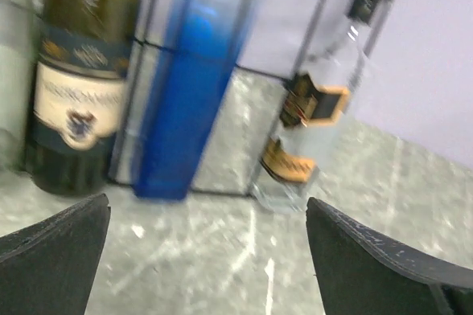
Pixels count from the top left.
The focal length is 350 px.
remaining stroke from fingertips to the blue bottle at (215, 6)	0.214 m
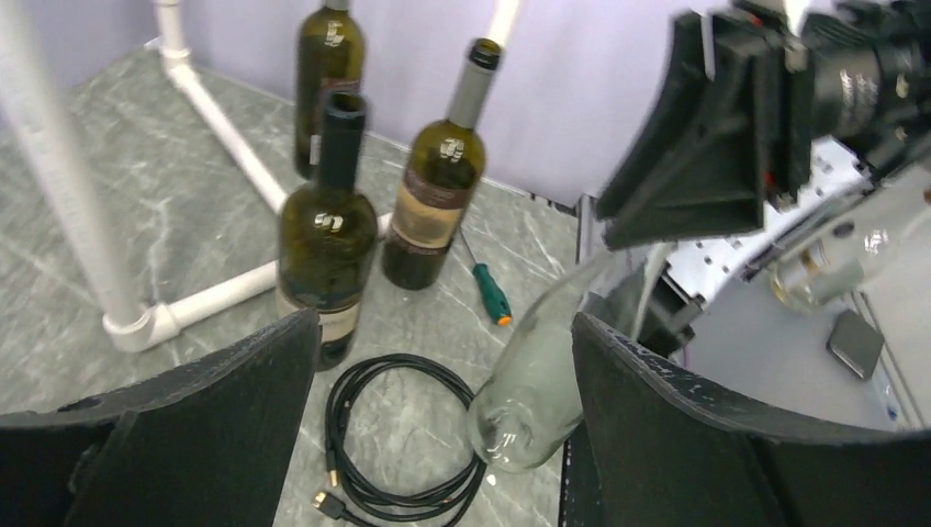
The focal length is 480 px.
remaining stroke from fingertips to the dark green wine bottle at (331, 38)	0.405 m
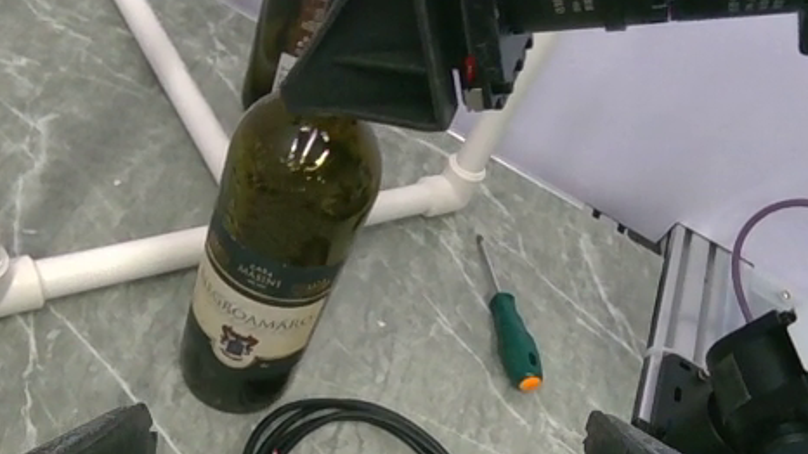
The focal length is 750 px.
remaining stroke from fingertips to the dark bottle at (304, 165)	0.189 m
